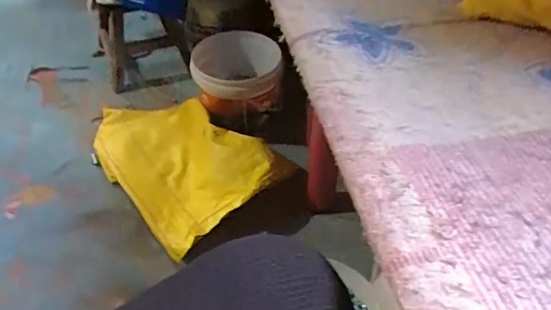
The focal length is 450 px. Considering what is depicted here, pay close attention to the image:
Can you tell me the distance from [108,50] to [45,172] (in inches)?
16.18

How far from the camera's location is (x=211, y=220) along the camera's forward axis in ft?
2.691

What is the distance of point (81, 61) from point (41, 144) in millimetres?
310

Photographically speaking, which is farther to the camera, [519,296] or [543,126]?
[543,126]

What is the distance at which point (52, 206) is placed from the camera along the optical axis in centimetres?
95.9

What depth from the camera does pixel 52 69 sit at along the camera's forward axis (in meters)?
1.271

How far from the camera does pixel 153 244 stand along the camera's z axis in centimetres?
85.6

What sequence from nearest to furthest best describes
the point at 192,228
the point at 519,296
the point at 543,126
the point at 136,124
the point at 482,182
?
1. the point at 519,296
2. the point at 482,182
3. the point at 543,126
4. the point at 192,228
5. the point at 136,124

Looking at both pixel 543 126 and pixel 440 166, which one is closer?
pixel 440 166

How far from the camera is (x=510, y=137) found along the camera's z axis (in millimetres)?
364

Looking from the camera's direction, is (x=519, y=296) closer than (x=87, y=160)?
Yes

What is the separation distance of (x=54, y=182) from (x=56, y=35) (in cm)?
55.5

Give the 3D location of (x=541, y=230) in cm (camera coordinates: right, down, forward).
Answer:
(17.6, 5.0, 29.6)

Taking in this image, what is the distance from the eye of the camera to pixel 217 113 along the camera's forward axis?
1.066 m

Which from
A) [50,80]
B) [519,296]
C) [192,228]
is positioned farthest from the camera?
[50,80]

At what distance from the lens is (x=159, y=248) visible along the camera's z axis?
33.37 inches

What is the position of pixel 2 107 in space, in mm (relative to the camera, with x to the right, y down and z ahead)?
(-740, -129, 1212)

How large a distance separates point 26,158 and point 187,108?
1.427ft

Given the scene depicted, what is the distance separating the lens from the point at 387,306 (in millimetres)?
616

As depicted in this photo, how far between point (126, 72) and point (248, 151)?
1.830 ft

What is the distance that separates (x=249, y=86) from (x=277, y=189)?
0.211 metres

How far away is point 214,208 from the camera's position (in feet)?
2.788

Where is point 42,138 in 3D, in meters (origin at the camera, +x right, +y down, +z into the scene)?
(-0.586, -0.042, 1.124)
